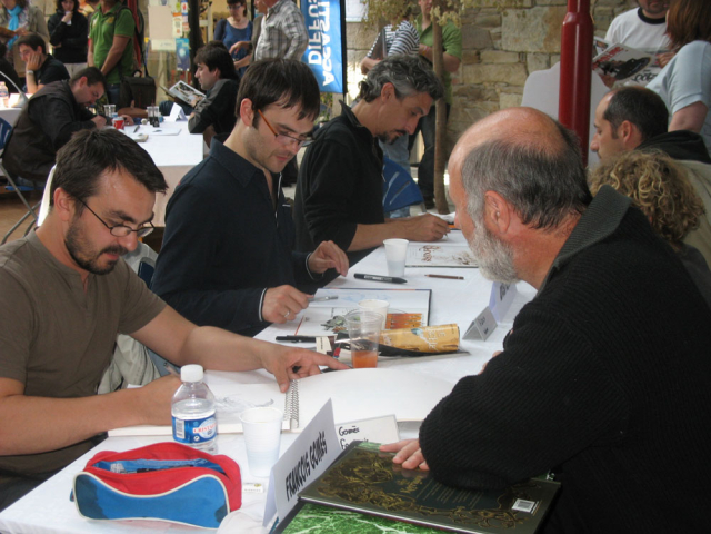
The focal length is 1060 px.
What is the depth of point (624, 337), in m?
1.315
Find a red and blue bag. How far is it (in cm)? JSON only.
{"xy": [160, 486], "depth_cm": 132.6}
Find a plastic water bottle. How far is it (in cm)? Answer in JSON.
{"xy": [194, 412], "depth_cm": 149.2}
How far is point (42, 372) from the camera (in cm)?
176.0
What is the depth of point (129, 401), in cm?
159.7
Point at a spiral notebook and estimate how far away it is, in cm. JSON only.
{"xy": [312, 395], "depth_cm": 166.6}
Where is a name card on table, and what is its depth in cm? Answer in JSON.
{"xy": [302, 463], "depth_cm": 133.5}
